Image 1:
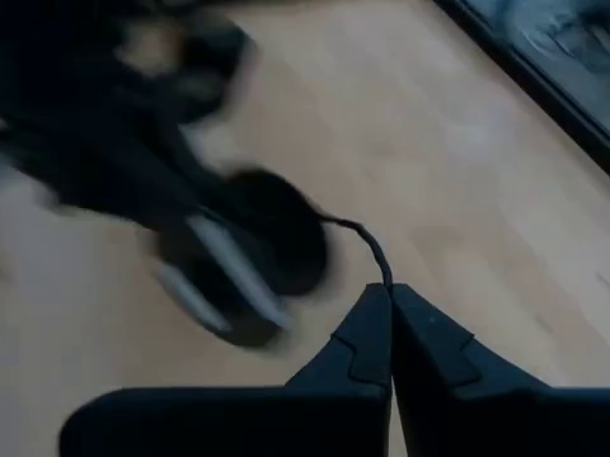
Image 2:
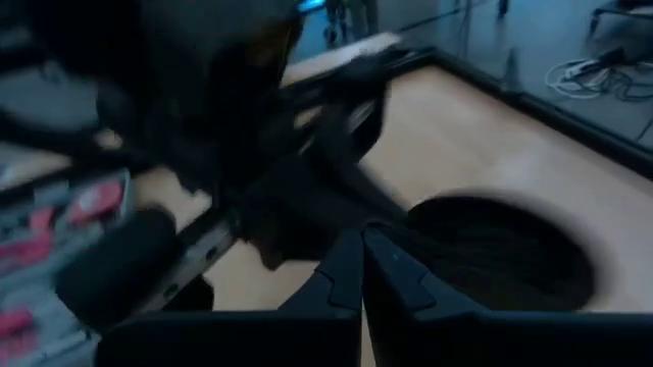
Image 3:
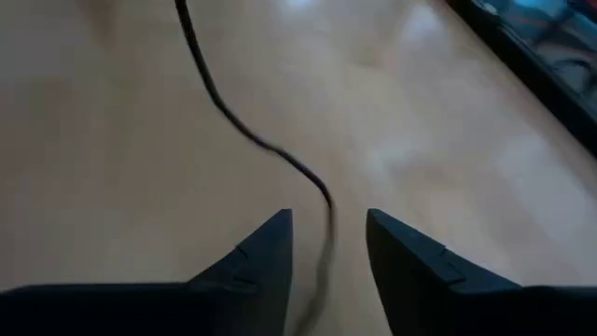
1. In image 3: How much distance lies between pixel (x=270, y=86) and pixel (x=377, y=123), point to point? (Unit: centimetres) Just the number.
6.7
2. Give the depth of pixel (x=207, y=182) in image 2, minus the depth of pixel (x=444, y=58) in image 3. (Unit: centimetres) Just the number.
-11.5
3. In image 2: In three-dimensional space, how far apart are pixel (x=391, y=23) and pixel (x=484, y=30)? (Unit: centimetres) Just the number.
78.4
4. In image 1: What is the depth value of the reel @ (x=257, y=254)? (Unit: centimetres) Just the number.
15.5
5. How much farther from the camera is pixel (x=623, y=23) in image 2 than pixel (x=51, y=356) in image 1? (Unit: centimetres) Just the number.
191.3
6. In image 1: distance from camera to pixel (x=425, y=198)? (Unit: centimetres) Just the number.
33.9
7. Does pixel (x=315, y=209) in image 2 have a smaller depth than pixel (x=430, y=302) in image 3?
no
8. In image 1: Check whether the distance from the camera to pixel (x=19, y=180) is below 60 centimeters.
yes
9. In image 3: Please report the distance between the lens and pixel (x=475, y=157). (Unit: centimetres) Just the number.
19.6
